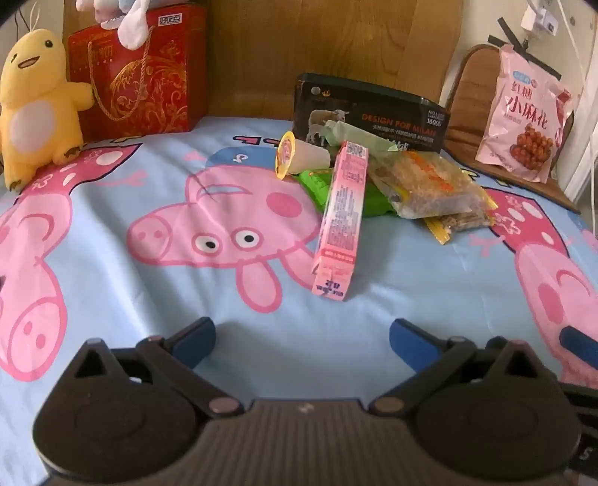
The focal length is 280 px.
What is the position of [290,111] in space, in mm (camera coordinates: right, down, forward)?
(-26, -247, 425)

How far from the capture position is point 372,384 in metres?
0.134

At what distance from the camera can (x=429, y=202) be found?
20.5cm

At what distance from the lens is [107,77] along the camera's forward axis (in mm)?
254

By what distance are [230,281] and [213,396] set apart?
11.1cm

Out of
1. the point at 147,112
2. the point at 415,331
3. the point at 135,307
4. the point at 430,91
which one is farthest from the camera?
the point at 430,91

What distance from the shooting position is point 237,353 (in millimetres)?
137

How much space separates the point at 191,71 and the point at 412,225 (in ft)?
1.142

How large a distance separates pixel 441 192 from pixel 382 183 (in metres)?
0.050

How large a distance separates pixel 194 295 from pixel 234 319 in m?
0.030

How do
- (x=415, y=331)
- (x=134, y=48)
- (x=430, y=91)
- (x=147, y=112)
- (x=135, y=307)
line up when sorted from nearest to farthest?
(x=415, y=331)
(x=135, y=307)
(x=134, y=48)
(x=147, y=112)
(x=430, y=91)

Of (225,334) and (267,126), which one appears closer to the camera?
(225,334)

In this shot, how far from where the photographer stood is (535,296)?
0.187 m

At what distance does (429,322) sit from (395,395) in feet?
0.383

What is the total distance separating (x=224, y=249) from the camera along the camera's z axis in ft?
0.615

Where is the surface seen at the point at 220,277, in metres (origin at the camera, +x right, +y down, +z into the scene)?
(-0.054, 0.013, 0.170)

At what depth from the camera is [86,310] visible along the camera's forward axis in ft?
0.445

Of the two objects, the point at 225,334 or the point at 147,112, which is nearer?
the point at 225,334

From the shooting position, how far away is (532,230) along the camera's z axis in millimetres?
265

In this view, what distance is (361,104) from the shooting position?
292 millimetres

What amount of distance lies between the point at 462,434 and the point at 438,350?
0.179ft

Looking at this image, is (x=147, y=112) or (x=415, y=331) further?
(x=147, y=112)

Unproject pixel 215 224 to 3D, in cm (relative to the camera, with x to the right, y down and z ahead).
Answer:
(-7.0, -2.5, 20.5)
